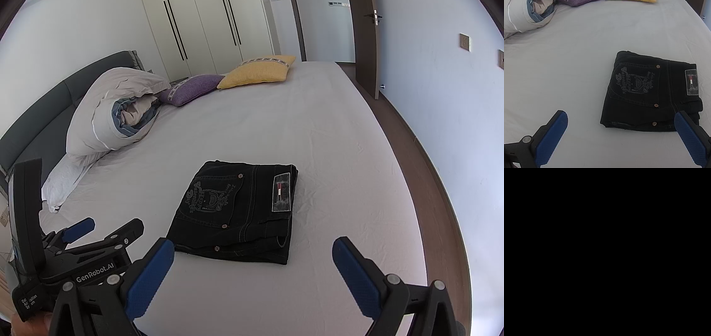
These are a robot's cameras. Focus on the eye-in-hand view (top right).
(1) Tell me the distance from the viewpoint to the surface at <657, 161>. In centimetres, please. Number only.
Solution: 23.5
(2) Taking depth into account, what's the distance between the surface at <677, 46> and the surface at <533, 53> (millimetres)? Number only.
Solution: 637
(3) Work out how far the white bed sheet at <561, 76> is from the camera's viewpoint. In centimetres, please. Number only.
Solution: 42.9
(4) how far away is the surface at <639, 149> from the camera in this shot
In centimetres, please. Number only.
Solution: 25.8
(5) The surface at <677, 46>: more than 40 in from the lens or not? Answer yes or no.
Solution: no
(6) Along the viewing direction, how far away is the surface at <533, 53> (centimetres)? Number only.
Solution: 54.1
